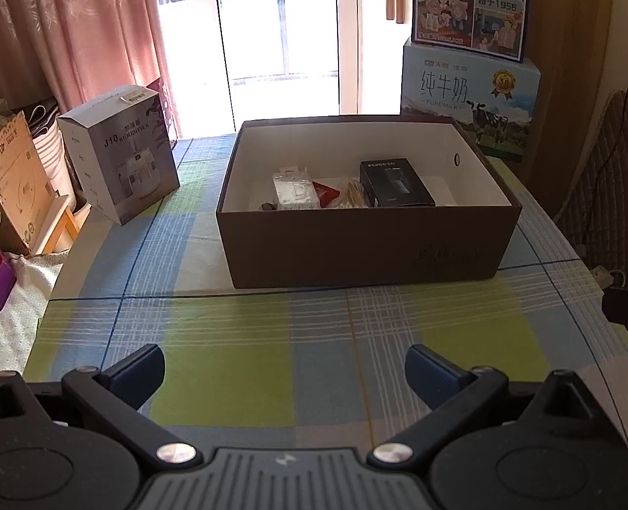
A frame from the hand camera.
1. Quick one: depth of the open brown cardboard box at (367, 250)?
40.8 centimeters
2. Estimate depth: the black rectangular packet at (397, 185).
52.6 centimeters
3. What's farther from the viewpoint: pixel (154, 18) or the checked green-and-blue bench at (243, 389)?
pixel (154, 18)
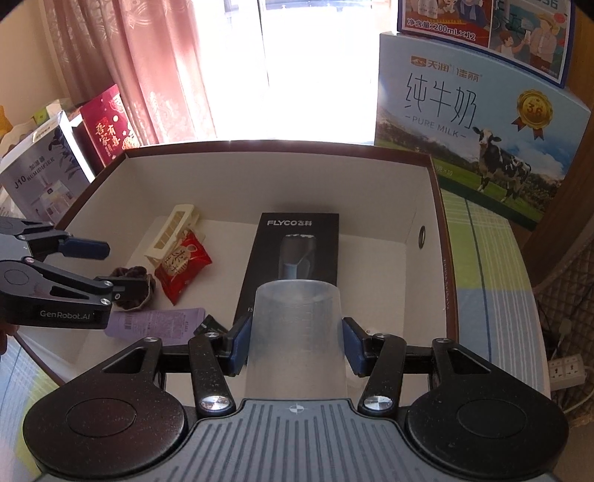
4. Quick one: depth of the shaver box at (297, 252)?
24.5 centimeters
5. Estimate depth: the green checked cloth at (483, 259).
27.5 centimeters
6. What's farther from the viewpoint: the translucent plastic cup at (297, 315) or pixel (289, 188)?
pixel (289, 188)
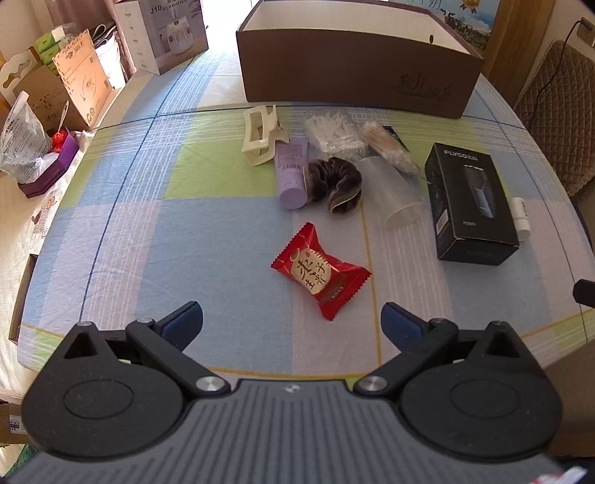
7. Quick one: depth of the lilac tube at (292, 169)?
26.7 centimeters
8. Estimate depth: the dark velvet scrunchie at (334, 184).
26.2 centimeters
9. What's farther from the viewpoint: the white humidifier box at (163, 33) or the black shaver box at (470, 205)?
the white humidifier box
